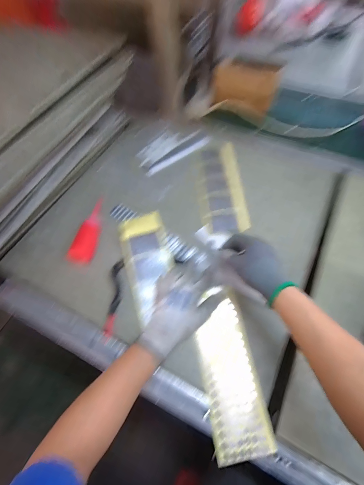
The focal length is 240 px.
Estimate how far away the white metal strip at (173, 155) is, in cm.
66.7
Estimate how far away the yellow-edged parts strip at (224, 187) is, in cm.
59.4
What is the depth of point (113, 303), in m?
0.464
